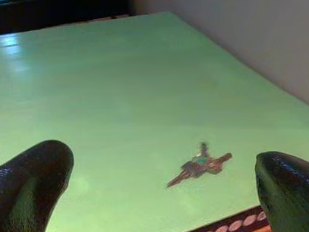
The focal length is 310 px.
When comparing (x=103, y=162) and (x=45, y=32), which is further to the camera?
(x=45, y=32)

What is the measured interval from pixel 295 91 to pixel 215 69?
5.34 inches

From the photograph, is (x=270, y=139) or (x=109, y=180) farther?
(x=270, y=139)

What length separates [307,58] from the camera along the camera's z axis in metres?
0.460

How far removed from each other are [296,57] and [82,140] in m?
0.336

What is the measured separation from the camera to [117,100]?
47.9 cm

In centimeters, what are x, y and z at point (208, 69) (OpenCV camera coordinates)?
(9.4, -8.2, 55.8)

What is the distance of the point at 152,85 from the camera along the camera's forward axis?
20.26 inches

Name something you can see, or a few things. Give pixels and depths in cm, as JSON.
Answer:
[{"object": "keys", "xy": [199, 165], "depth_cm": 36.7}]

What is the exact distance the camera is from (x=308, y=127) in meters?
0.427

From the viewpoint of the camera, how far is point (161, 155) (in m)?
0.380

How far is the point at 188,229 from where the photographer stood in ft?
0.987

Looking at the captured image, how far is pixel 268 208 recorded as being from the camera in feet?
0.304

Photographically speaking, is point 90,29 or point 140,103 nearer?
point 140,103

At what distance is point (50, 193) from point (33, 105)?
1.363 feet

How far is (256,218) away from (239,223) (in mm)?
22

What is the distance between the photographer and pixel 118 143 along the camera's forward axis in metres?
0.398

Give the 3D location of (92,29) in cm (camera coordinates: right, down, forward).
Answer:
(-14.8, -20.4, 73.7)
